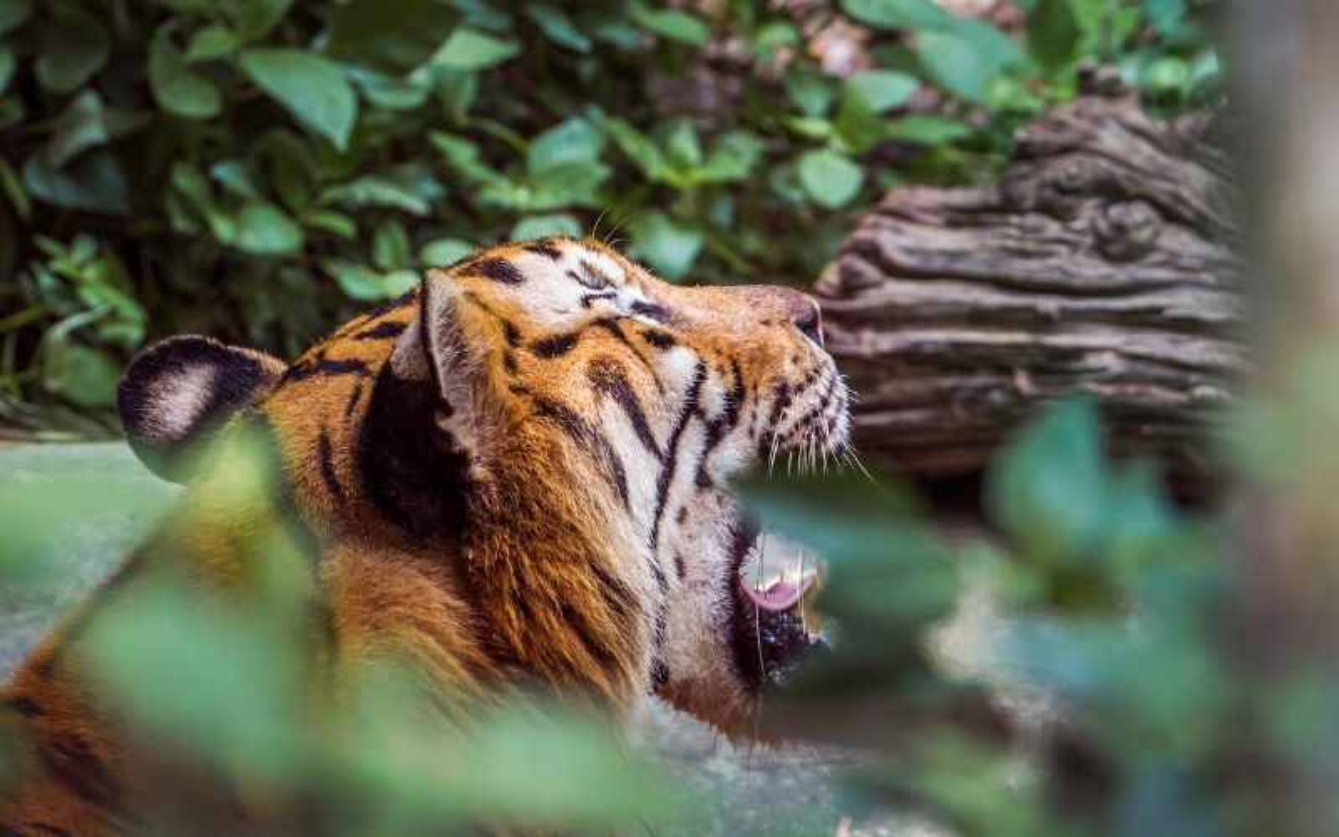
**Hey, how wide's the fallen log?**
The width of the fallen log is 0.38 m.

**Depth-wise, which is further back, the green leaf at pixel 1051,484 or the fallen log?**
For the green leaf at pixel 1051,484 versus the fallen log, the deeper object is the fallen log.

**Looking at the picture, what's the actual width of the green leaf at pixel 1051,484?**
Side to side, the width of the green leaf at pixel 1051,484 is about 0.05 m.

